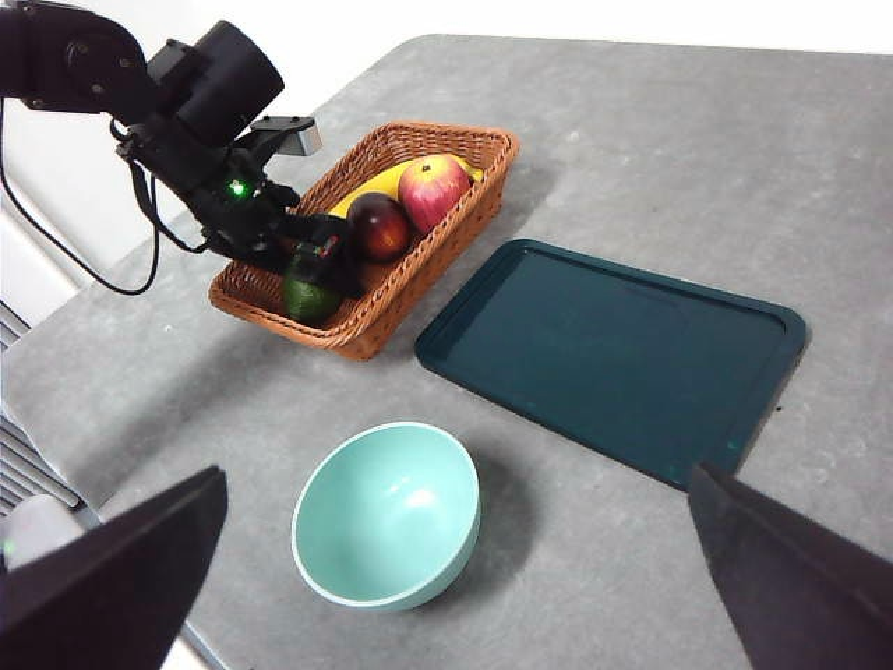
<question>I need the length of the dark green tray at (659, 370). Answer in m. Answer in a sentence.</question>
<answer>The estimate for the length of the dark green tray at (659, 370) is 0.268 m.</answer>
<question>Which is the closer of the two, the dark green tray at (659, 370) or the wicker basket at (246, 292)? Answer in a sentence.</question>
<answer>Looking at the dark green tray at (659, 370) and the wicker basket at (246, 292), the camera sits closer to the dark green tray.</answer>
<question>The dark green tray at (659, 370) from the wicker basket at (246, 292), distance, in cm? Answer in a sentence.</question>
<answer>The dark green tray at (659, 370) and the wicker basket at (246, 292) sit about 38.7 cm from each other.</answer>
